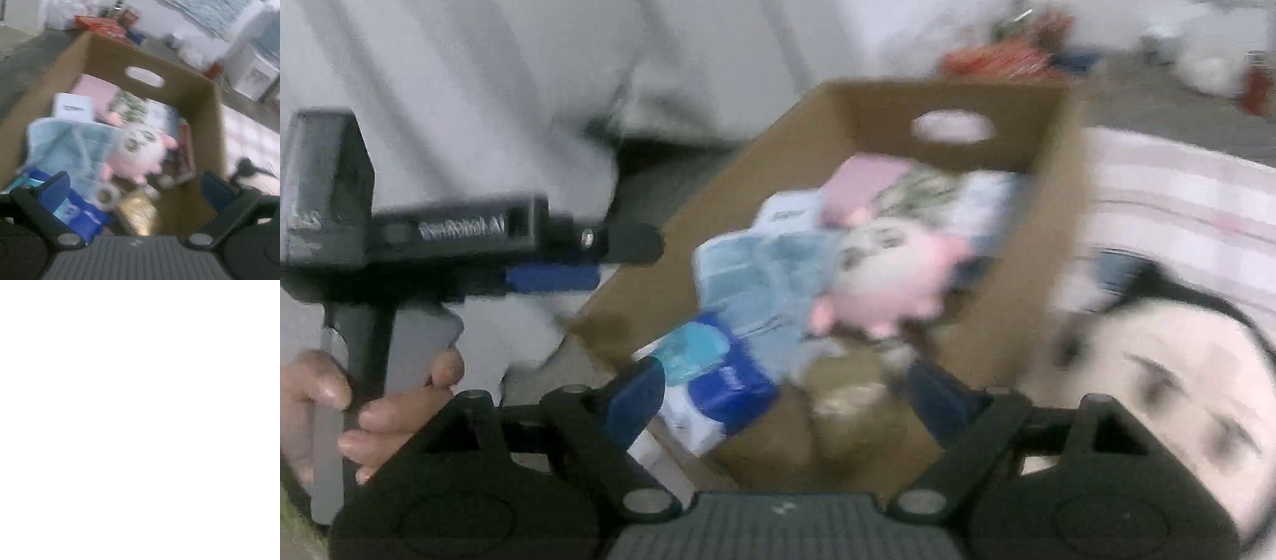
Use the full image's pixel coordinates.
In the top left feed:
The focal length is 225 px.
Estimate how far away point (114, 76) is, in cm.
46.6
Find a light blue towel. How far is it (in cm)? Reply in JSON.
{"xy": [70, 145], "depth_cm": 30.3}
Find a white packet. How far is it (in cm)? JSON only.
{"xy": [72, 108], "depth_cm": 33.6}
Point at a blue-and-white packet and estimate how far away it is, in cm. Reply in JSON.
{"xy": [76, 209], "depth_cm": 24.3}
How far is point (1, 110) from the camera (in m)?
0.797
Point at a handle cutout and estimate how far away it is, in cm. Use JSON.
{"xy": [145, 76], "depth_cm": 45.6}
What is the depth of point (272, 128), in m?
1.519
